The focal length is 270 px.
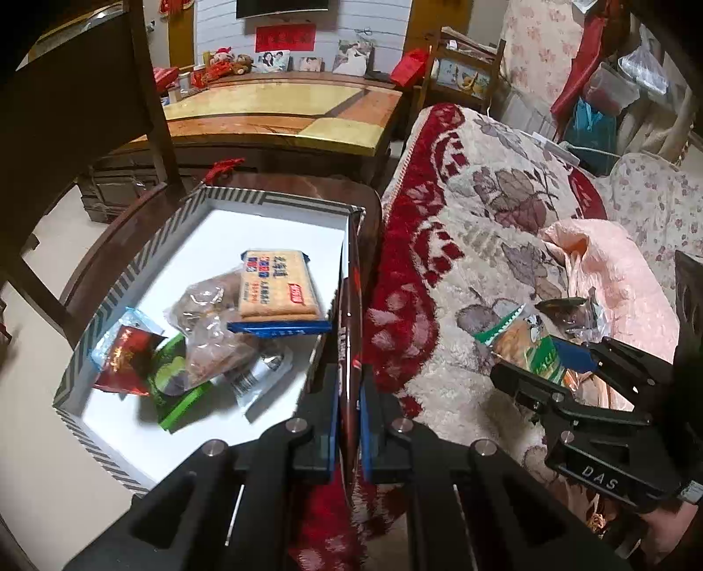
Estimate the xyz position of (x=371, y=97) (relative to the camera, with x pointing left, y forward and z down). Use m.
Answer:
(-0.086, 0.765, -0.741)

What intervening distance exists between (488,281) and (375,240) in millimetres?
152

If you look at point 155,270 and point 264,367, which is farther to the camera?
point 155,270

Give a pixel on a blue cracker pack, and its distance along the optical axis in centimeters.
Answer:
[277,286], 20.2 centimeters

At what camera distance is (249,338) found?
180mm

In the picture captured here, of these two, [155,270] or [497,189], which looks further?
[497,189]

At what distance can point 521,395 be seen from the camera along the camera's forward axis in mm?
121

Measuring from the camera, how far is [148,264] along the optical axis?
241mm

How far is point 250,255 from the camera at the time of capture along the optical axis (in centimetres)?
24.1

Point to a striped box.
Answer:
(110, 299)

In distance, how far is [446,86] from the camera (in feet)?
3.21

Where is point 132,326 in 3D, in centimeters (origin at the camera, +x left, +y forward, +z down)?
(19.7, 18.9, 2.1)

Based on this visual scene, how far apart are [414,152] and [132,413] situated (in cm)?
56.9

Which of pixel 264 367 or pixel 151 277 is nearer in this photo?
pixel 264 367

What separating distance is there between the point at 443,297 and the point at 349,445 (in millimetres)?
230

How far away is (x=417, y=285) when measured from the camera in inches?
11.66

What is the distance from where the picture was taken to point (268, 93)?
73.6 centimetres

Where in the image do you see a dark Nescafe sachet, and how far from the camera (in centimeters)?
[349,316], 11.5 centimeters

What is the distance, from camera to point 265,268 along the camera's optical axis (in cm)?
22.4

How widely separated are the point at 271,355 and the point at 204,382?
5.3 centimetres
